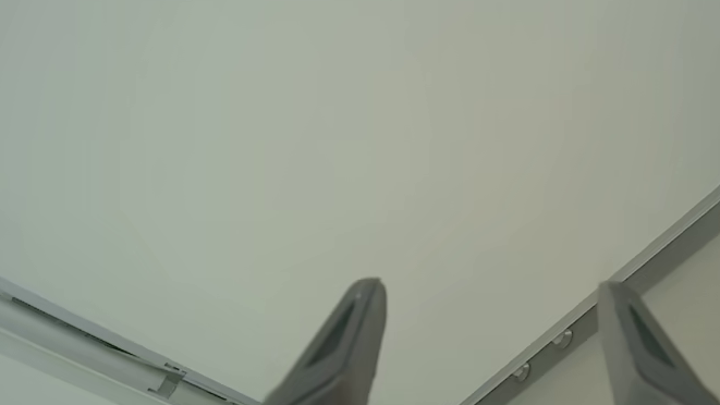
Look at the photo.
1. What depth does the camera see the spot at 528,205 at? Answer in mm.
Somewhere near 677mm.
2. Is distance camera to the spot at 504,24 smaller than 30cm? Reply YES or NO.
NO
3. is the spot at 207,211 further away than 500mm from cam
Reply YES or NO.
YES
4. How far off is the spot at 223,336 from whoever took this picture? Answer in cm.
Maybe 85.2cm.
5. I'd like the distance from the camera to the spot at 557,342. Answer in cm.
Its depth is about 81.7cm.
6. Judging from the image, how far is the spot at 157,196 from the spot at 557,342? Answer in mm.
Close to 623mm.
